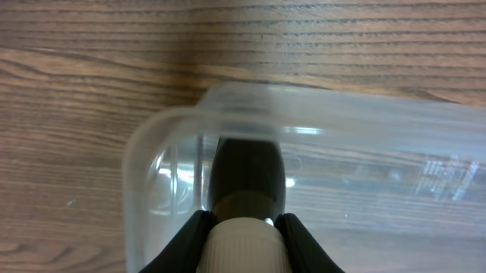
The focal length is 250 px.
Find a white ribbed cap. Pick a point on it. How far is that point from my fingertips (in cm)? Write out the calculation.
Where the fingertips would meet: at (241, 224), depth ~ 9.5 cm
White ribbed cap: at (244, 239), depth ~ 7.1 cm
Forward = object depth - fingertip depth = 7.1 - 9.5 = -2.4 cm
Right of the fingertips ~ 0.1 cm
Down from the fingertips ~ -0.4 cm
Total distance = sqrt(forward**2 + right**2 + down**2) = sqrt((-2.4)**2 + 0.1**2 + (-0.4)**2) = 2.4 cm
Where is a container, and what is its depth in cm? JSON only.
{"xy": [364, 144], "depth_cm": 17.8}
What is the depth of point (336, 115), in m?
0.17
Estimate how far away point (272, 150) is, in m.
0.17
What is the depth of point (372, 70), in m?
0.16
